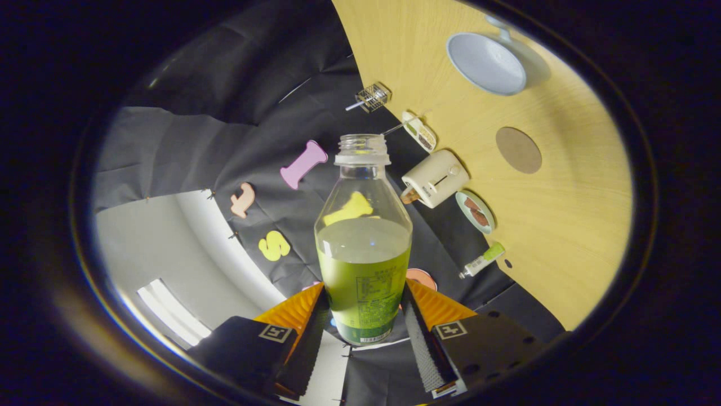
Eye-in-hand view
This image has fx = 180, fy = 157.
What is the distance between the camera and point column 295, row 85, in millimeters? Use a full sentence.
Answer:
The z-distance from the camera to point column 295, row 85 is 735 mm.
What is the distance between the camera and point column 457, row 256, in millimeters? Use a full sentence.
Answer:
The z-distance from the camera to point column 457, row 256 is 784 mm.
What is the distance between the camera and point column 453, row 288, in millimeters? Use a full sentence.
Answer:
The z-distance from the camera to point column 453, row 288 is 797 mm.
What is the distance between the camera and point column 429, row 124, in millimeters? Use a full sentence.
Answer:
The z-distance from the camera to point column 429, row 124 is 519 mm.
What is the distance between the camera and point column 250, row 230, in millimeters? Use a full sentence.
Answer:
The z-distance from the camera to point column 250, row 230 is 1004 mm.
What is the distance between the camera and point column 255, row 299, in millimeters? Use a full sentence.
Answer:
The z-distance from the camera to point column 255, row 299 is 1298 mm.
